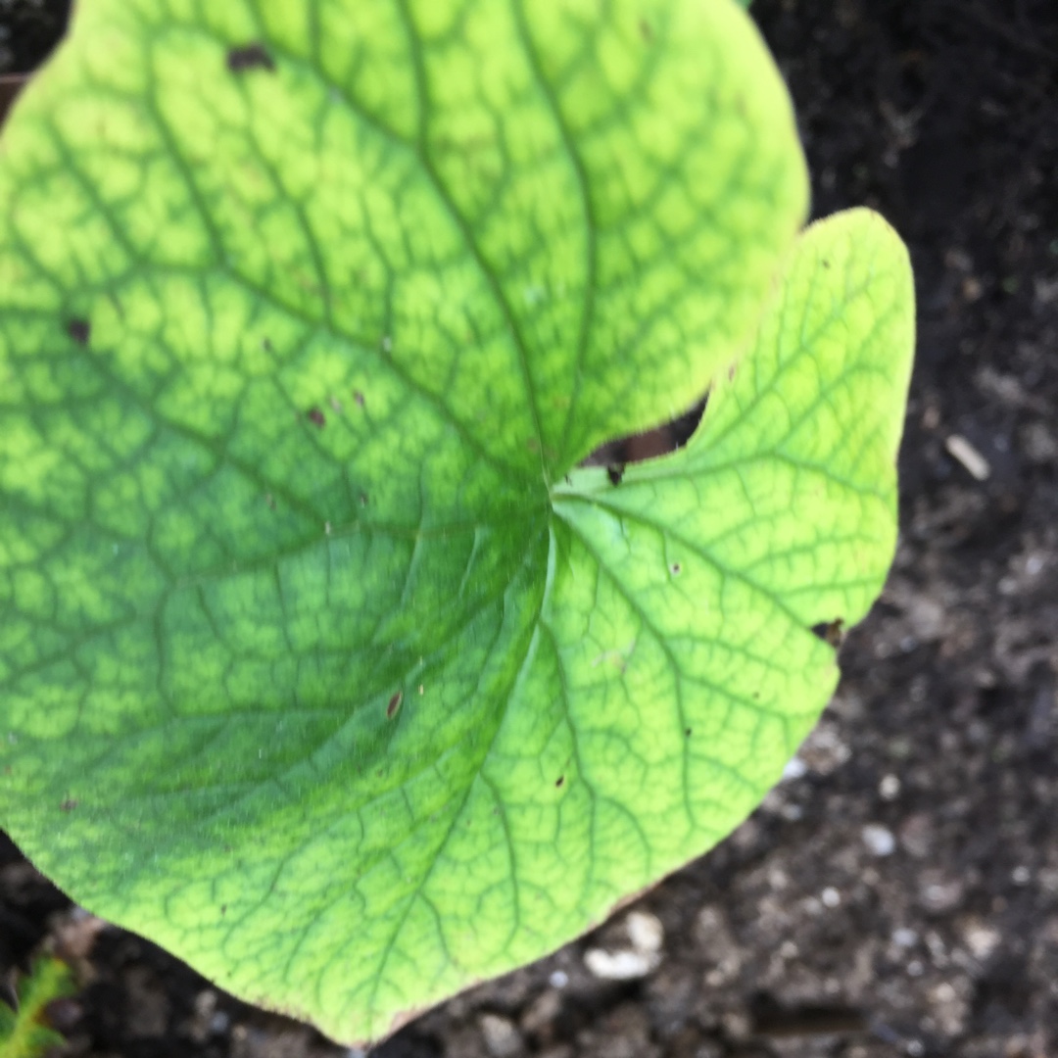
distance from the small pebble near x=619, y=964 to the spot at x=1, y=381 (inches)?
4.9

distance from the spot at x=456, y=131 to the spot at x=611, y=67 (inches)?
0.5

I need to know: is the small pebble near x=619, y=964 over 3.7 in from the camera? (Y/N)
Y

How far into the scene is the spot at x=712, y=465, counting from the camera (inches)?
5.5

What's the depth to the spot at x=611, y=67 (inches)?
4.4

